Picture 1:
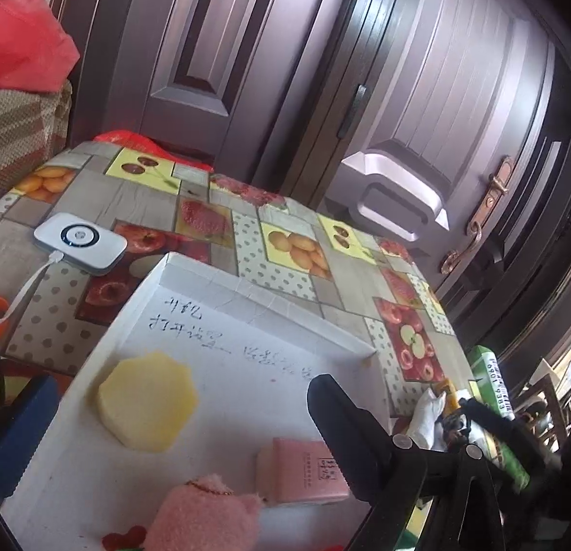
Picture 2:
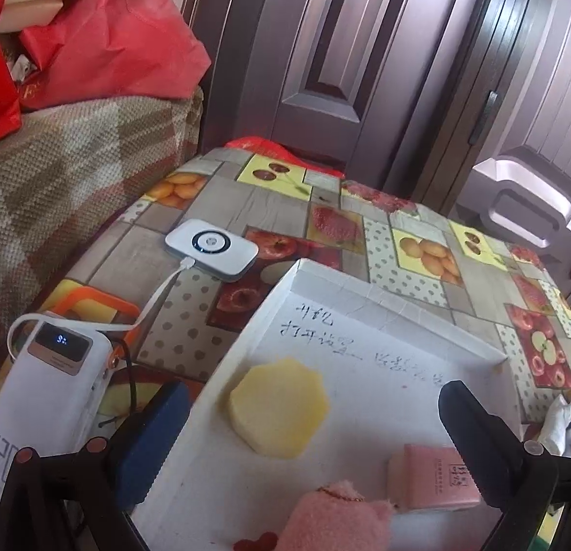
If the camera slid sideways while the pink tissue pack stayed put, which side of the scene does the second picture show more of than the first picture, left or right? left
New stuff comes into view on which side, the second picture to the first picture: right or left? right
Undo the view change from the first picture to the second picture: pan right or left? right
